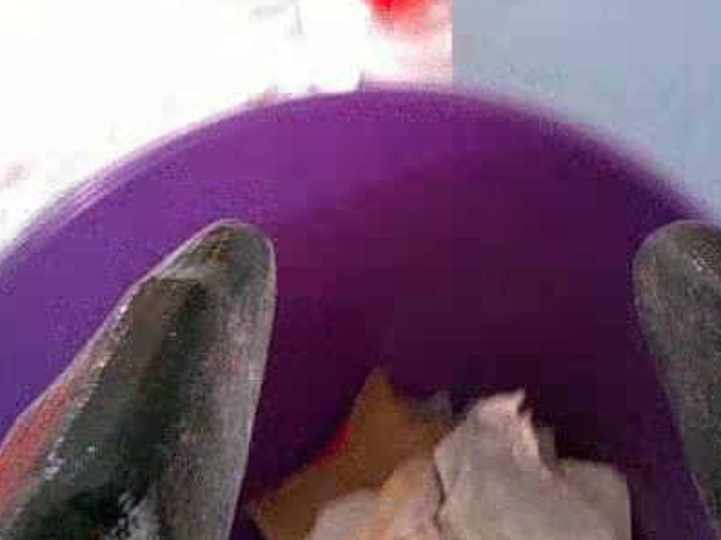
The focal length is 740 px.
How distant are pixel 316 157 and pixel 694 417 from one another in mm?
234

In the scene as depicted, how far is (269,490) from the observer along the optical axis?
0.430 m

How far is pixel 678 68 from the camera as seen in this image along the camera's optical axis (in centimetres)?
30.4

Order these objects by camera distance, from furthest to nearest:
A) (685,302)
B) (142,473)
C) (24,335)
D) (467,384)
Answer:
(467,384), (24,335), (685,302), (142,473)

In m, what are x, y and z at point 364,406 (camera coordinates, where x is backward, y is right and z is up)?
(-0.427, 0.002, -0.076)

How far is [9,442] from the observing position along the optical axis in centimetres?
6.5

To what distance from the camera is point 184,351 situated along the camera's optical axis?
0.070 meters

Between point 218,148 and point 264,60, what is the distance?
1052mm

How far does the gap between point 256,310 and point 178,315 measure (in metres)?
0.021

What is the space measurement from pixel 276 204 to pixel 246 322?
0.239 metres

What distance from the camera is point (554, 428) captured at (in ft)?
1.236

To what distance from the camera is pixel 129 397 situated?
0.065 metres

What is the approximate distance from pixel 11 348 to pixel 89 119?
111.1cm

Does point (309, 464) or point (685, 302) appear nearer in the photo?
point (685, 302)

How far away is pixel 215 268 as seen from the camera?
8.5cm

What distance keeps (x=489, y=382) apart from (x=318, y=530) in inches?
4.66

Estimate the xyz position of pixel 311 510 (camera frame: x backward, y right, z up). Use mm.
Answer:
(-421, -27, -131)

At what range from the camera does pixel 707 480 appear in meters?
0.084

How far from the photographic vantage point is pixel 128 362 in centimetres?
6.8

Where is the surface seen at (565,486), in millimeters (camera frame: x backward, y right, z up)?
(-377, 103, -108)

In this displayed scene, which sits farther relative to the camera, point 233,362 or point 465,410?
point 465,410

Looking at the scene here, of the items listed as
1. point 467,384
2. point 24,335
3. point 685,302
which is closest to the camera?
point 685,302
